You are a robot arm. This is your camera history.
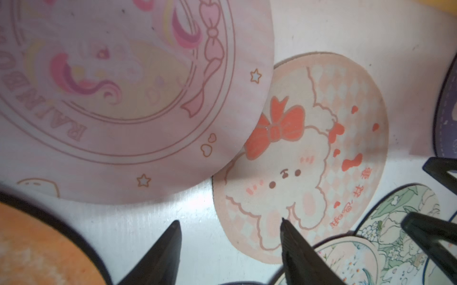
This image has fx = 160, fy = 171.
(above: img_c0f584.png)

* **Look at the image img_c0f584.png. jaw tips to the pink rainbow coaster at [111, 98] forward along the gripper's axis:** 0.026 metres.
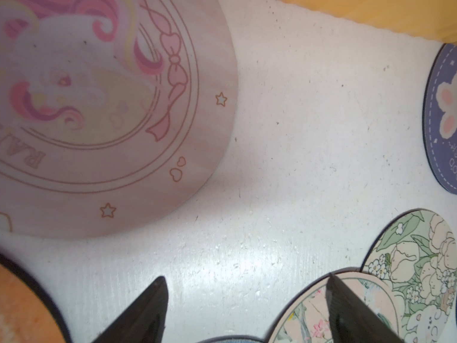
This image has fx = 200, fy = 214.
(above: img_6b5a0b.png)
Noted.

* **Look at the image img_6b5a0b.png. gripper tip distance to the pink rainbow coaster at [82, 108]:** 0.125 metres.
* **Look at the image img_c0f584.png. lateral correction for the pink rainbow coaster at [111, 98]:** Left: 0.064 metres.
